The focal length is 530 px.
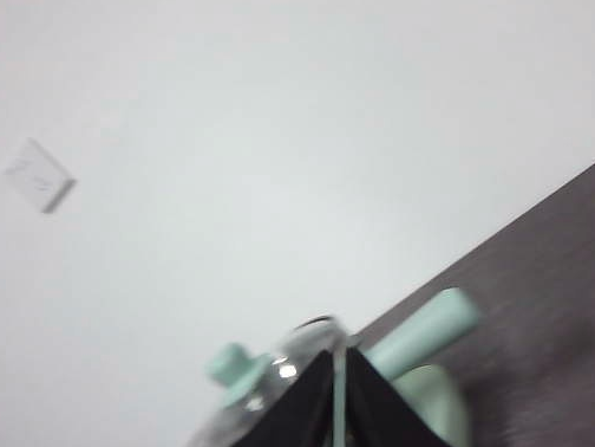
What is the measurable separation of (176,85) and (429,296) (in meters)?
0.47

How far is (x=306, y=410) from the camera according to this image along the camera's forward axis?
9.0 centimetres

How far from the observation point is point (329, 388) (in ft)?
0.33

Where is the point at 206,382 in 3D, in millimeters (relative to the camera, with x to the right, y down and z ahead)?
(-154, 270, 910)

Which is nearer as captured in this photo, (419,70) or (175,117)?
(419,70)

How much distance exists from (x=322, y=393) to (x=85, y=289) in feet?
2.96

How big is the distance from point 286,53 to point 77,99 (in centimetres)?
34.0

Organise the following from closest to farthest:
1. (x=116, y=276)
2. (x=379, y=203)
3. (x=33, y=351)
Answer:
(x=379, y=203)
(x=116, y=276)
(x=33, y=351)

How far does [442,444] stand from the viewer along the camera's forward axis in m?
0.08

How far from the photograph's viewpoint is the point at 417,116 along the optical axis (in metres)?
0.71

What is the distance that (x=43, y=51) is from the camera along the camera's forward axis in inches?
33.37

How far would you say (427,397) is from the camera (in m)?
0.41

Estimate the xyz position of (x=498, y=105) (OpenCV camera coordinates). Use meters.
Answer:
(0.259, -0.151, 0.675)

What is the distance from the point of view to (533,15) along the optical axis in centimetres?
63.8

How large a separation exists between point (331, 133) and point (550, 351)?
1.396ft

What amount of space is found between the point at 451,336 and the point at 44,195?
77.2 cm

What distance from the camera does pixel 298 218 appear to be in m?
0.80

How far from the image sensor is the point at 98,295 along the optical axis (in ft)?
3.02

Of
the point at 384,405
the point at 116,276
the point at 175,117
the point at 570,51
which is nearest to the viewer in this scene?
the point at 384,405

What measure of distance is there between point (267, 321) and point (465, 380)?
41.0 centimetres

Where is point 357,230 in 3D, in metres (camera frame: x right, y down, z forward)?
(0.087, 0.009, 0.776)

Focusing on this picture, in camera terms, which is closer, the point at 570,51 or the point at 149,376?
the point at 570,51

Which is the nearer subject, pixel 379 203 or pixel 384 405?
pixel 384 405
